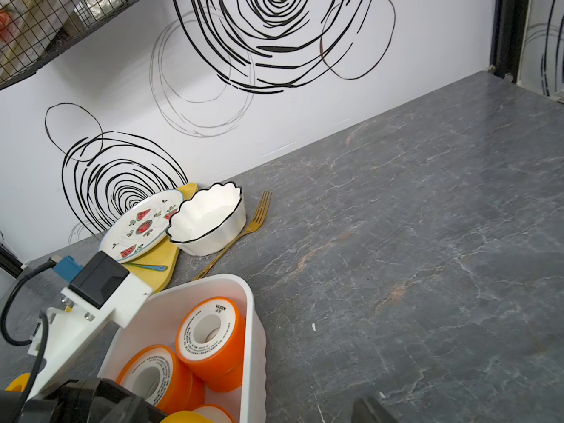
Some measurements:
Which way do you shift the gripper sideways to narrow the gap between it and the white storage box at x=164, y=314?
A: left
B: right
A
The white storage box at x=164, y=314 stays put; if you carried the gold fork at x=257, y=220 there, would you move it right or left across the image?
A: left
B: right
A
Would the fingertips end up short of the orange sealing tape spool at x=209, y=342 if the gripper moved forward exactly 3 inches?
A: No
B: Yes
B
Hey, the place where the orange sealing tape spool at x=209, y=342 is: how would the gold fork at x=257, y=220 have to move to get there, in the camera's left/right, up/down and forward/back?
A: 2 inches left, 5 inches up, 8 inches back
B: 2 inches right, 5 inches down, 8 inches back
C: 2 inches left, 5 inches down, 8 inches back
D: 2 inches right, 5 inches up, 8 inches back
C
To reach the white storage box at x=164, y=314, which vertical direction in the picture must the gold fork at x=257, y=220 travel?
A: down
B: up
A
